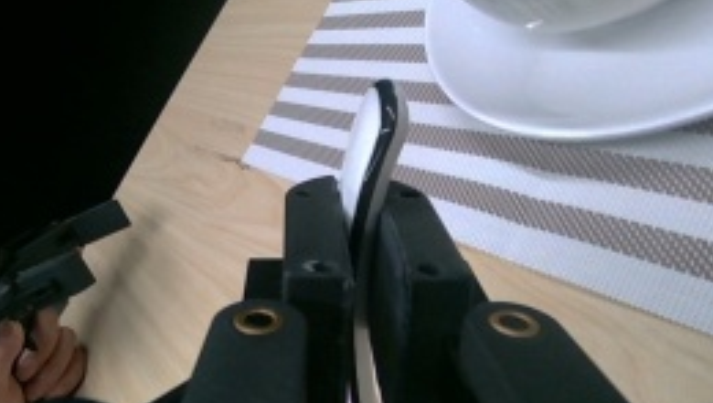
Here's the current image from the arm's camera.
**Question:** Compute the depth of the surface at 711,111 in camera coordinates. Roughly is fine. Say it as you would aloud.
**Answer:** Eighteen centimetres

**Question:** At what distance from the camera does the surface at 675,20 appear? Roughly is fine. Say it as you would aloud.
**Answer:** Twenty-two centimetres

**Question:** Can you tell if the surface at 23,352 is more than 80 centimetres away from the camera? Yes or no?
**Answer:** No

**Question:** How far off is the surface at 689,119 from whoever took this picture? Roughly is fine. Say it as you would aloud.
**Answer:** Eighteen centimetres

**Question:** Need the closer of the surface at 442,346 and the surface at 17,267 to the camera.
**Answer:** The surface at 442,346

**Question:** Please tell me the depth of the surface at 464,130 as seen from the camera. Roughly is fine. Say it as you would aloud.
**Answer:** Twenty-seven centimetres

**Question:** In the actual world, the surface at 711,111 is how far from the surface at 675,20? Roughly is fine. Say it as you would aloud.
**Answer:** Five centimetres

